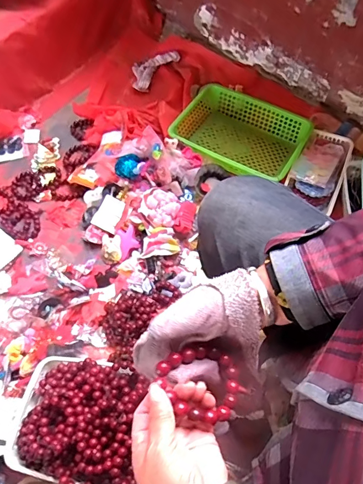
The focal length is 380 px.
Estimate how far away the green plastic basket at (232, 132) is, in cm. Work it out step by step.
Endpoints: (181, 112), (297, 160)
Actual size ≈ 33.4 cm
Size in the image = √((297 - 181)² + (160 - 112)²) = 126 px
Distance = focal length · actual size / size in the image = 380 · 33.4 / 126 = 100.7 cm
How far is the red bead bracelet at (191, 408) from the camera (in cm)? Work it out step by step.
Endpoints: (186, 345), (226, 421)
Actual size ≈ 8.7 cm
Size in the image = √((226 - 186)² + (421 - 345)²) = 86 px
Distance = focal length · actual size / size in the image = 380 · 8.7 / 86 = 38.4 cm
